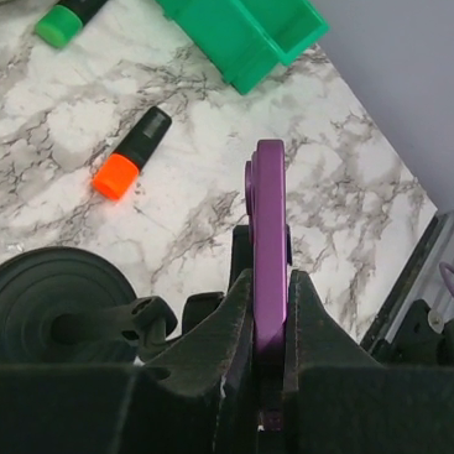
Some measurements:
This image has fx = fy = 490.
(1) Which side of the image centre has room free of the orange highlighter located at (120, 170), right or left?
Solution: right
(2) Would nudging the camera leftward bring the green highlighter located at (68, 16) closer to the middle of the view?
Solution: yes
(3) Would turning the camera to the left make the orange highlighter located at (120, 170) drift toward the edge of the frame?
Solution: no
